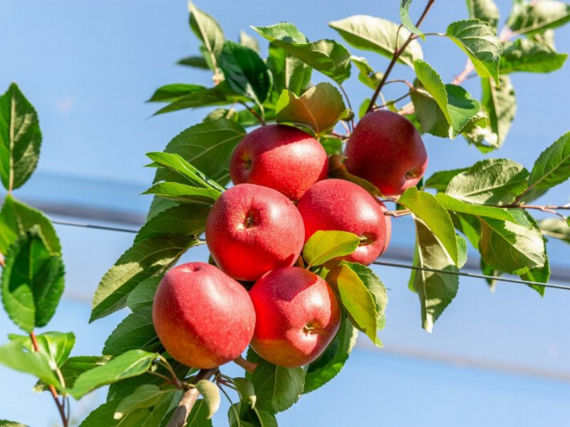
> camera to the cluster of red apples seen at <278, 241> distance pls
Report lengths in mm.
around 629 millimetres
> Along the viewing direction, how far away is the green leaf seen at <432, 280> (mm)?
around 800 millimetres
> Which has the larger depth value, the red apple seen at <202, 315> or pixel <330, 118>?
pixel <330, 118>
> Estimate depth: pixel <238, 171>. Report lengths in mm.
around 729 millimetres
> Could you estimate how far pixel <310, 210> is from the camera (mm)?
around 678 millimetres
> please estimate depth for pixel <490, 251>
Report lengths in mm.
around 754 millimetres
